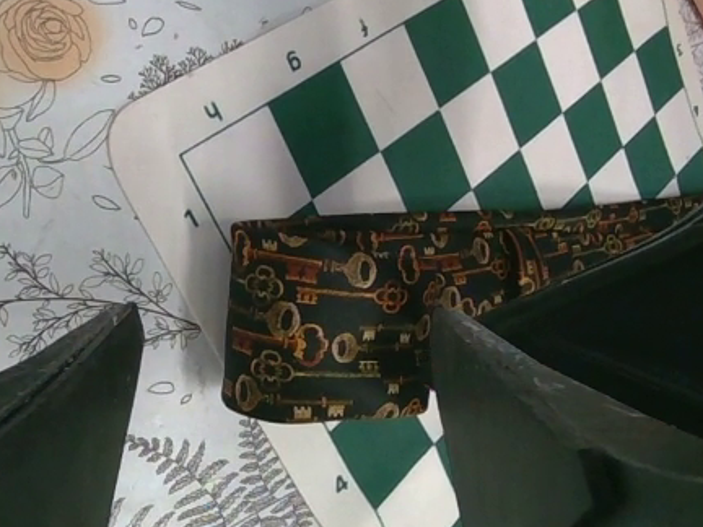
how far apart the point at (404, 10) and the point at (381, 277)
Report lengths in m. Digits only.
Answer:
0.126
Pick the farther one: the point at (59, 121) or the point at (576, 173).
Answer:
point at (576, 173)
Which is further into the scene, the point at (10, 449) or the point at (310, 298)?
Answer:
point at (310, 298)
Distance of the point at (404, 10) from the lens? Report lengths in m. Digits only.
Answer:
0.273
